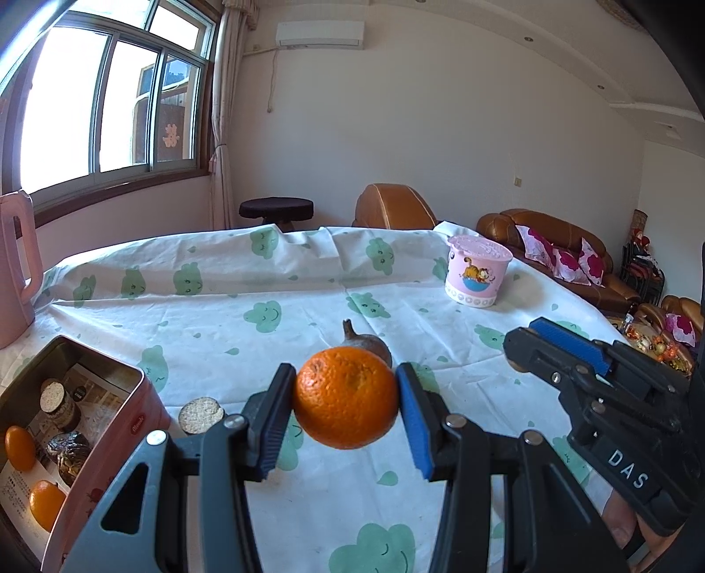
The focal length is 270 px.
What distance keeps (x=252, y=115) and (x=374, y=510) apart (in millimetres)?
2719

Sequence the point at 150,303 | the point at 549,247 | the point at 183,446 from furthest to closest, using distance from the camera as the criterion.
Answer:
the point at 549,247 > the point at 150,303 > the point at 183,446

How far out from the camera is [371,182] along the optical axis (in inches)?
88.97

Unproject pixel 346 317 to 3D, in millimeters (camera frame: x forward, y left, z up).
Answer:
(310, -3, -18)

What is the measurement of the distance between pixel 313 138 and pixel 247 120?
66.4 centimetres

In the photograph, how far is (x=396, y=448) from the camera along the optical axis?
6.56 inches

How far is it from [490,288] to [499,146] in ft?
8.523

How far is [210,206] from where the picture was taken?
2.026 m

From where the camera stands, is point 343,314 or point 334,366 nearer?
point 334,366

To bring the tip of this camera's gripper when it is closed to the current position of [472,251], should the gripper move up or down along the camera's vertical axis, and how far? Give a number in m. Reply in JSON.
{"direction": "up", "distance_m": 0.105}

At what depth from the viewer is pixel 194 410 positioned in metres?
0.145

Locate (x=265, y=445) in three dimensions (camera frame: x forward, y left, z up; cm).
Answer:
(7.1, 2.4, -4.4)

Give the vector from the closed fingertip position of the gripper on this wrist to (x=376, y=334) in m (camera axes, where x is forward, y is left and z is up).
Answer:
(0.153, -0.034, 0.000)

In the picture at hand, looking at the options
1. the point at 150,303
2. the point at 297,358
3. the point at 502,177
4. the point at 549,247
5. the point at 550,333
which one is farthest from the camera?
the point at 502,177

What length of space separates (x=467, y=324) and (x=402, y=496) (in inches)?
9.62

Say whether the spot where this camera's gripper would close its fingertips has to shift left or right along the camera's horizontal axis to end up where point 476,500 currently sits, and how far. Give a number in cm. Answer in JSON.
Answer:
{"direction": "right", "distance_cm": 3.1}

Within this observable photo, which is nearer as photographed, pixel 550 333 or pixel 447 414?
pixel 447 414

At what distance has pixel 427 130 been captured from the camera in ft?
6.586

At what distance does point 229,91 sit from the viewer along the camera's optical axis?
5.165 ft

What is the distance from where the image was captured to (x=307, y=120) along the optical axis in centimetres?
199.1

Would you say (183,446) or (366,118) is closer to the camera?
(183,446)

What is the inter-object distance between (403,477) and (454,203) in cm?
262.7

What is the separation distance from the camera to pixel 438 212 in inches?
93.38

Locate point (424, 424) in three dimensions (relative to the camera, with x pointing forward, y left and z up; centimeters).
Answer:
(7.7, -2.5, -3.9)

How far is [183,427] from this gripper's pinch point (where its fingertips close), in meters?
0.109

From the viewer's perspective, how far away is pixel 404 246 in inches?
16.91

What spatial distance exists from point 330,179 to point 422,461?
2470mm
